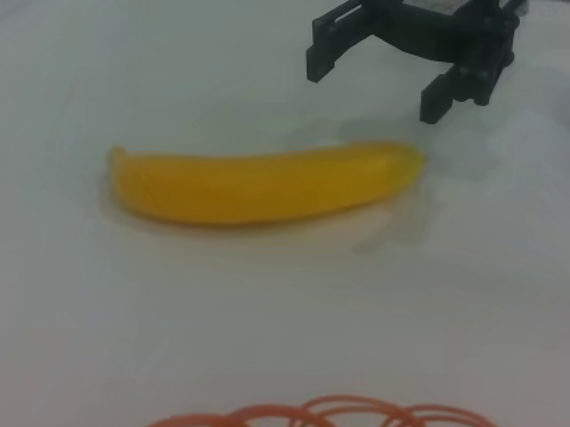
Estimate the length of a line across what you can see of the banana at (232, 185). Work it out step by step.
True span ≈ 17.6 cm
Edge pixels: (112, 188), (414, 181)
Span in pixels = √((414 − 112)² + (188 − 181)²) = 302 px
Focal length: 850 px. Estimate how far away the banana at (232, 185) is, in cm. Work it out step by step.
Depth = focal length × true span ÷ span in pixels = 850 × 17.6 ÷ 302 = 49.5 cm
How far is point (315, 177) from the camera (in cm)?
46.9
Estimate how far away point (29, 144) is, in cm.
57.0
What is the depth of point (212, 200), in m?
0.46
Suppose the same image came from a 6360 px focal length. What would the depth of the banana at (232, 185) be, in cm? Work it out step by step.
Depth = focal length × true span ÷ span in pixels = 6360 × 17.6 ÷ 302 = 370.6 cm
